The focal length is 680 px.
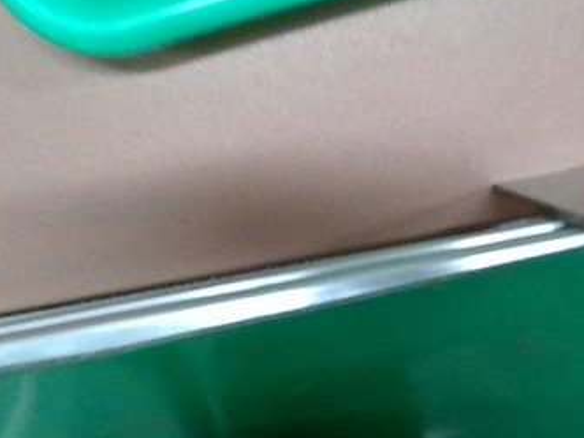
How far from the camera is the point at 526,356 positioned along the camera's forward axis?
0.596ft

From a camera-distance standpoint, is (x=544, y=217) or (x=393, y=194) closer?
(x=544, y=217)

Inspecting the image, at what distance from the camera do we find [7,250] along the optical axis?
211 mm

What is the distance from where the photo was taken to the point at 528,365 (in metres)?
0.18

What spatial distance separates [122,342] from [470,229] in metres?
0.11

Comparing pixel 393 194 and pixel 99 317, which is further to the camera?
pixel 393 194

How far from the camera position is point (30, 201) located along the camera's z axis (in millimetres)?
208

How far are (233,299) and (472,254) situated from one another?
5.0 cm

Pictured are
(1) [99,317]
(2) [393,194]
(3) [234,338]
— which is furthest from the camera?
(2) [393,194]

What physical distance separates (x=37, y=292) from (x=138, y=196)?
4.4 cm

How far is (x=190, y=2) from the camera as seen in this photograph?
0.17 meters

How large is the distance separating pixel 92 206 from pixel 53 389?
54 millimetres

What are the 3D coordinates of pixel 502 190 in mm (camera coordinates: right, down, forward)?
(62, -8, 196)

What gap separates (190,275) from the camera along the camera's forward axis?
0.688 ft

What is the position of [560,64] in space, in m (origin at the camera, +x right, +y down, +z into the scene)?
(0.078, -0.045, 0.194)

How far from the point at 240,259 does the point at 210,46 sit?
0.205 ft

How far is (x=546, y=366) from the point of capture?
18.2cm

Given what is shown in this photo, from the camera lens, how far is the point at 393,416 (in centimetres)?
18.6

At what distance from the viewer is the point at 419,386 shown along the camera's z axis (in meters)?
0.18

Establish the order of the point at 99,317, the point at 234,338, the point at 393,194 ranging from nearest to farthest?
the point at 99,317
the point at 234,338
the point at 393,194

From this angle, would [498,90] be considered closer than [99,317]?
No

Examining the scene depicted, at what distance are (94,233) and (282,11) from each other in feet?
0.28

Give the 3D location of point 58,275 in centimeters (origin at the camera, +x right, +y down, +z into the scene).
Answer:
(-7.0, 1.7, 21.1)
